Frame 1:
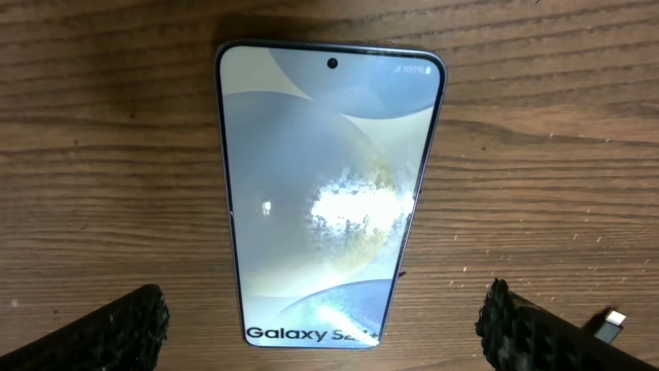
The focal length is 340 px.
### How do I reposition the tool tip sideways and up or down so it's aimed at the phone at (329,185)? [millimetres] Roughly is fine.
1 millimetre to the right; 14 millimetres up.

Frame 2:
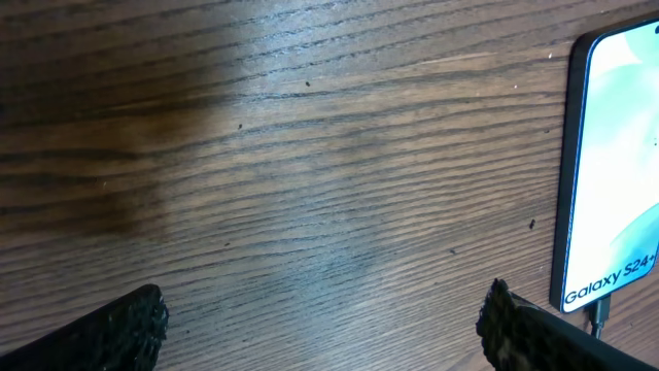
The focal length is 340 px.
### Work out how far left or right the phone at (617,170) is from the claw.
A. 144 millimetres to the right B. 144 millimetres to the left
A.

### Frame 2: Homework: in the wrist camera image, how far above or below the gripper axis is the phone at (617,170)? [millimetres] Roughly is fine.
7 millimetres up.

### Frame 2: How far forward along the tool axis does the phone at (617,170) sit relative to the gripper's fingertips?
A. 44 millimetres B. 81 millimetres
B.

